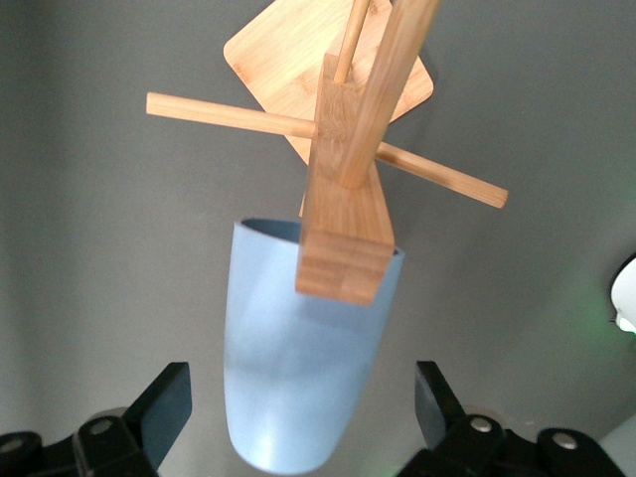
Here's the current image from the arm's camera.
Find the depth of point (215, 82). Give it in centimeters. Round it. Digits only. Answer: 40
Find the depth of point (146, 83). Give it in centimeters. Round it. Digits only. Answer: 41
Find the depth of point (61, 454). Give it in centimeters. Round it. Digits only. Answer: 10
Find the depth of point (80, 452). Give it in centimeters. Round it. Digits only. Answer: 10
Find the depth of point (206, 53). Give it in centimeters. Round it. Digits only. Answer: 39
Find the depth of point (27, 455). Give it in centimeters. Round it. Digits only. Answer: 9
